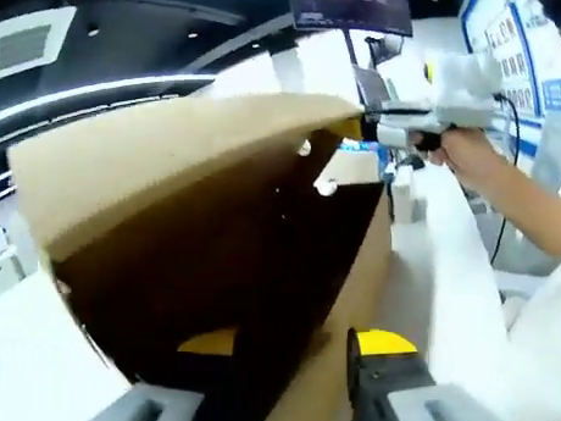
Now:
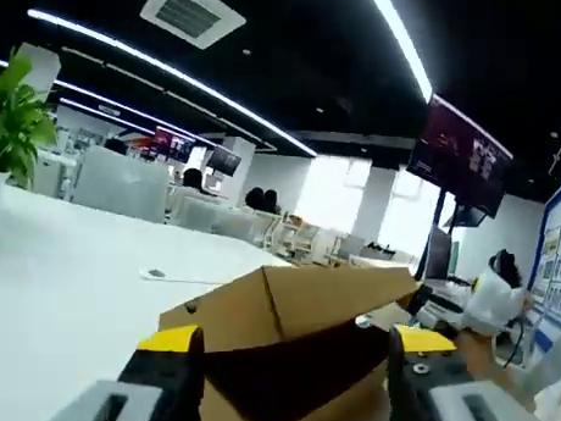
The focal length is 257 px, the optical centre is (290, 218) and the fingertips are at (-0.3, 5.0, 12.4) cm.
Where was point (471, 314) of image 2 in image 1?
[443, 107]
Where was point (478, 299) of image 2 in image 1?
[442, 84]
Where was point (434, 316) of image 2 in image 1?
[400, 129]
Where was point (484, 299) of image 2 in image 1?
[450, 79]
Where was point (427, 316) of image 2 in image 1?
[391, 133]
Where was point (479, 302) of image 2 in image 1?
[445, 85]
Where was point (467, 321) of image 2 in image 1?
[444, 117]
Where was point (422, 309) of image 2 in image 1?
[380, 126]
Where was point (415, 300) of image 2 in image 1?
[366, 124]
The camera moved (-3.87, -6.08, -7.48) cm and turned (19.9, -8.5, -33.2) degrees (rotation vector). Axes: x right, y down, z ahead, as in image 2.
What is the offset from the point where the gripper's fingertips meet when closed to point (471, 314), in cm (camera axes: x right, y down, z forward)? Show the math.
Match in image 1: (443, 107)
Lens distortion: too large to triangulate
Estimated depth ~ 24.4 cm
Right of the camera ~ 22.5 cm
Down from the camera ~ 11.9 cm
From the fingertips = (right, down, depth) - fingertips = (22.5, 11.9, 24.4) - (-0.3, 5.0, 12.4) = (22.8, 6.9, 12.0) cm
Is that point where the fingertips would close? no
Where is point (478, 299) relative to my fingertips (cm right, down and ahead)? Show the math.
Match in image 1: (442, 84)
Lens distortion: too large to triangulate
Estimated depth ~ 24.3 cm
Right of the camera ~ 23.3 cm
Down from the camera ~ 10.0 cm
From the fingertips = (right, down, depth) - fingertips = (23.3, 10.0, 24.3) - (-0.3, 5.0, 12.4) = (23.6, 5.0, 11.9) cm
Is that point where the fingertips would close? no
